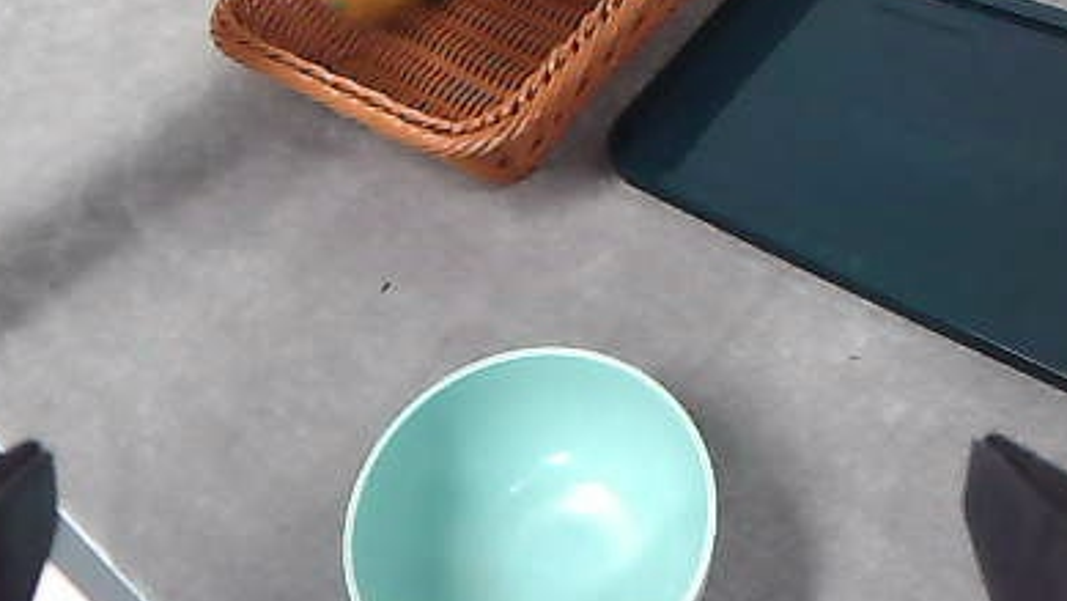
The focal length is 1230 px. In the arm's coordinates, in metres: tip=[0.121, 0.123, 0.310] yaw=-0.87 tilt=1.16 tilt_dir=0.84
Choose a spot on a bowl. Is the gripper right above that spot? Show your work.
Bowl: pixel (536, 525)
Going straight down, the gripper lands: below the image
Offset right in the image: about -0.075 m
Offset up in the image: about 0.151 m
Image right, in the arm's axes = (cos(yaw), sin(yaw)) = (cos(-0.87), sin(-0.87)) = (0.645, -0.764)
Image up, in the arm's axes = (-sin(yaw), cos(yaw)) = (0.764, 0.645)
Move = offset right * image right + offset up * image up = -0.075 * (0.645, -0.764) + 0.151 * (0.764, 0.645) = (0.067, 0.155) m
New position = tip + move = (0.121, 0.123) + (0.067, 0.155) = (0.188, 0.278) m
Length of the move = sqrt(0.067^2 + 0.155^2) = 0.169 m
Lined up (within 0.02 m)? 0.169 >= 0.02, so no
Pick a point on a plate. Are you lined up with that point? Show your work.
Plate: pixel (1010, 174)
Going straight down, the gripper lands: below the image
Offset right in the image: about 0.116 m
Offset up in the image: about 0.274 m
Image right, in the arm's axes = (cos(yaw), sin(yaw)) = (cos(-0.87), sin(-0.87)) = (0.645, -0.764)
Image up, in the arm's axes = (-sin(yaw), cos(yaw)) = (0.764, 0.645)
Move = offset right * image right + offset up * image up = 0.116 * (0.645, -0.764) + 0.274 * (0.764, 0.645) = (0.284, 0.088) m
New position = tip + move = (0.121, 0.123) + (0.284, 0.088) = (0.405, 0.211) m
Length of the move = sqrt(0.284^2 + 0.088^2) = 0.297 m
Lined up (within 0.02 m)? 0.297 >= 0.02, so no
